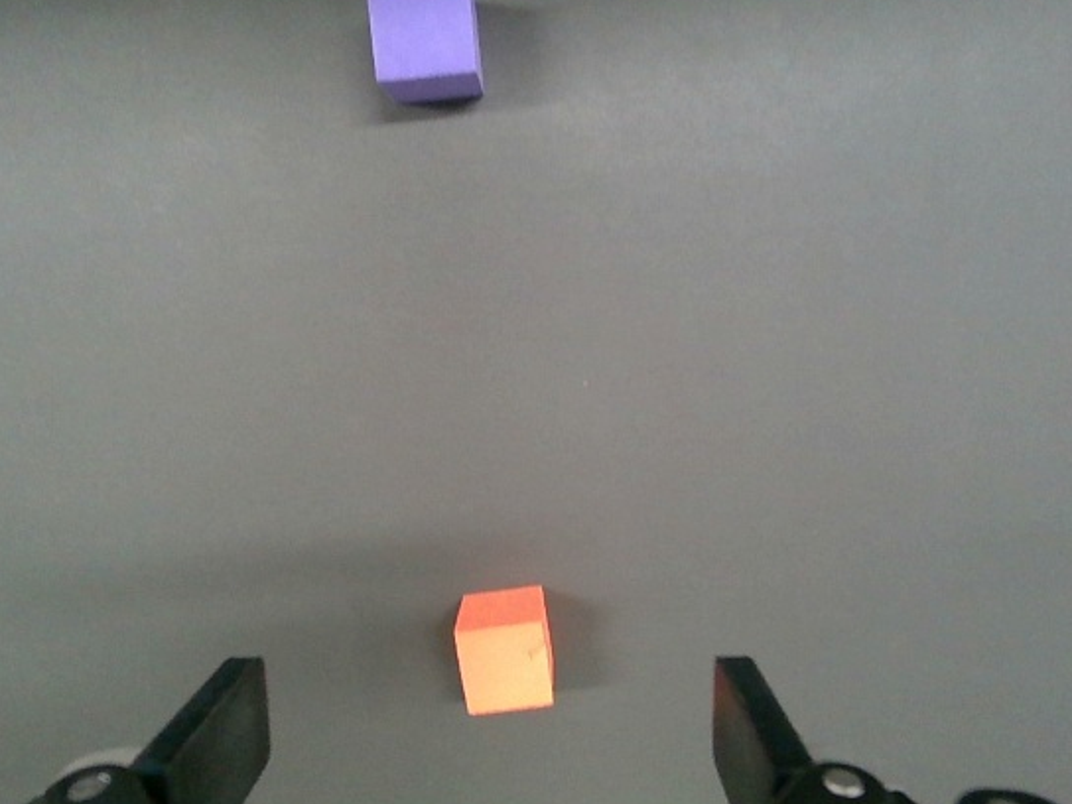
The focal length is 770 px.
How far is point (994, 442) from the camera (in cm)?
54.9
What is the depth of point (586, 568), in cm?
57.2
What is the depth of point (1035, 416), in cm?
54.5
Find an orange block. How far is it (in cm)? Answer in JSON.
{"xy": [503, 651], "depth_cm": 52.4}
